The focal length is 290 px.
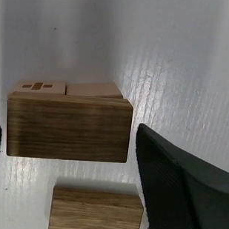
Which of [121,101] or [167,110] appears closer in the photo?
[121,101]

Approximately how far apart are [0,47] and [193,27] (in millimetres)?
115

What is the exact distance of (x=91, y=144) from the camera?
141 millimetres

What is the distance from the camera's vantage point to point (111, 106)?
0.447 ft

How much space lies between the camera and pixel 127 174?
0.200m

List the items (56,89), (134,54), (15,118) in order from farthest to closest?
(134,54) → (56,89) → (15,118)

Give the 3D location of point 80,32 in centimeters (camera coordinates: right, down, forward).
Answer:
(-2.0, -4.8, 16.6)

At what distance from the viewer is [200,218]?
7.4cm

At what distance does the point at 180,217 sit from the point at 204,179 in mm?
14

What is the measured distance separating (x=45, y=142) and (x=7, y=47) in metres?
0.065

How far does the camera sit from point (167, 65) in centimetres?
18.0

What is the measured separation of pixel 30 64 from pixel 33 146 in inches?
2.20

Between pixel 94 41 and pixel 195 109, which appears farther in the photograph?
pixel 195 109

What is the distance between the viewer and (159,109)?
0.617 feet

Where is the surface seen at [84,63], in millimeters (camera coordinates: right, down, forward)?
(-18, -30, 172)

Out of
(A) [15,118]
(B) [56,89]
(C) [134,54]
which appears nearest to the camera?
(A) [15,118]

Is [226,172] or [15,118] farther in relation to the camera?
[15,118]

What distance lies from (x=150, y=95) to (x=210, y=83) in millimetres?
38

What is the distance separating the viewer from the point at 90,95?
0.487 feet

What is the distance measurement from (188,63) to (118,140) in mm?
72

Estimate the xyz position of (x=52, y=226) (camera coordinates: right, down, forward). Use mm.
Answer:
(-40, 72, 189)

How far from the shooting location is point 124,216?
0.631 ft

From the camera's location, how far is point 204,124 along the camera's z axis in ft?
0.641
